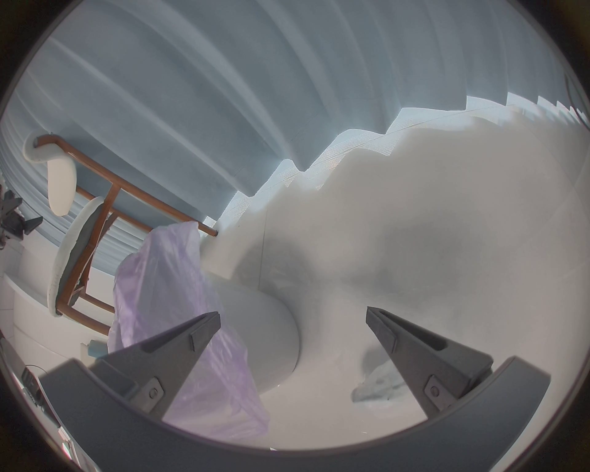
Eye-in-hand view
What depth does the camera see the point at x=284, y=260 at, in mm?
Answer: ~338 mm.
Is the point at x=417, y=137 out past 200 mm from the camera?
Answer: Yes.
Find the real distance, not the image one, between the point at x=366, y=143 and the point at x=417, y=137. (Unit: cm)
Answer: ~13 cm.
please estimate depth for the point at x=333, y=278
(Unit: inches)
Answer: ~10 in.
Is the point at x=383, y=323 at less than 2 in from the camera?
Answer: No.
